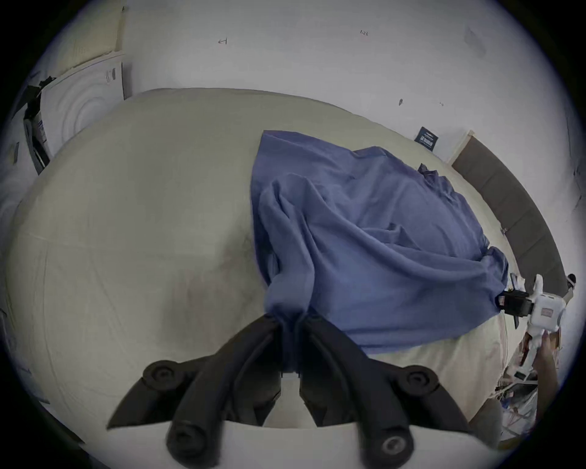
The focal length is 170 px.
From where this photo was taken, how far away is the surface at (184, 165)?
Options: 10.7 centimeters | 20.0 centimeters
20.0 centimeters

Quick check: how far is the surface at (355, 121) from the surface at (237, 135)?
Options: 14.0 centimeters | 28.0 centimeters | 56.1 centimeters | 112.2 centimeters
56.1 centimeters

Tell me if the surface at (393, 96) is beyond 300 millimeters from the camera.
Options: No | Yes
Yes

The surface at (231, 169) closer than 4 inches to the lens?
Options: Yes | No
No

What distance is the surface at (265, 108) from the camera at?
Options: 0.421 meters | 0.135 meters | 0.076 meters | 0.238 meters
0.421 meters

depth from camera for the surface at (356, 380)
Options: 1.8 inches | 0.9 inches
1.8 inches

